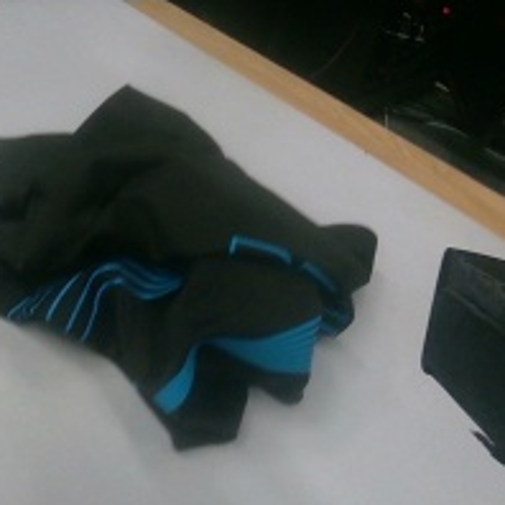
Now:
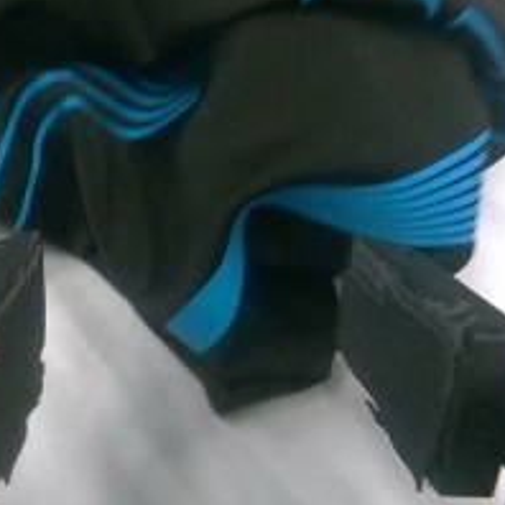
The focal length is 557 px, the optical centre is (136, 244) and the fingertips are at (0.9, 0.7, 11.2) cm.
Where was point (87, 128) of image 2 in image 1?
[124, 294]
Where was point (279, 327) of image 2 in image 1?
[211, 406]
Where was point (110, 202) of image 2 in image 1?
[132, 331]
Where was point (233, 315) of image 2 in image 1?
[186, 395]
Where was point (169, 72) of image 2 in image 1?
[168, 266]
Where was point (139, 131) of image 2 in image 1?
[150, 295]
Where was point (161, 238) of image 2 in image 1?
[155, 353]
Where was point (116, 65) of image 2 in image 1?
[142, 259]
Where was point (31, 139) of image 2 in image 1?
[94, 294]
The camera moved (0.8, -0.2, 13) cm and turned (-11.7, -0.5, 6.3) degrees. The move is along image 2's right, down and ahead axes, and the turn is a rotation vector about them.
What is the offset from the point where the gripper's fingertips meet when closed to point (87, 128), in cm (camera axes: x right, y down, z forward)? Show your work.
Same point in image 1: (124, 294)
Lens distortion: small
Without the rotation = (124, 294) rotated by (11.7, 0.5, -6.3) degrees = (128, 181)
Shift in y = 181 − 128 = 53 px
Pixels from centre = 181 − 244 = -63 px
Depth = (focal length × move down − pixels from centre × move ahead) ÷ shift = (557 × (-0.2) − (-63) × 13) ÷ 53 = (-111.4 − (-819)) ÷ 53 = 707.6 ÷ 53 = 13.4 cm
Right of the camera = (x − centre x) × depth ÷ focal length = (87 − 136) × 13.4 ÷ 557 = -1.2 cm
Down from the camera = (y − centre y) × depth ÷ focal length = (128 − 244) × 13.4 ÷ 557 = -2.8 cm
Offset = (right, down, depth) − fingertips = (-1.2, -2.8, 13.4) − (0.9, 0.7, 11.2) = (-2.1, -3.5, 2.2) cm
Between the fingers? no
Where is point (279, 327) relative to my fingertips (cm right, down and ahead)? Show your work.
Same point in image 1: (211, 406)
Lens distortion: small
Without the rotation = (211, 406) rotated by (11.7, 0.5, -6.3) degrees = (224, 279)
Shift in x = 224 − 279 = -55 px
Pixels from centre = 224 − 136 = 88 px
Depth = (focal length × move right − pixels from centre × move ahead) ÷ shift = (557 × 0.8 − 88 × 13) ÷ (-55) = (445.6 − 1144) ÷ (-55) = -698.4 ÷ (-55) = 12.7 cm
Right of the camera = (x − centre x) × depth ÷ focal length = (279 − 136) × 12.7 ÷ 557 = 3.3 cm
Down from the camera = (y − centre y) × depth ÷ focal length = (327 − 244) × 12.7 ÷ 557 = 1.9 cm
Offset = (right, down, depth) − fingertips = (3.3, 1.9, 12.7) − (0.9, 0.7, 11.2) = (2.4, 1.2, 1.5) cm
Between the fingers? maybe
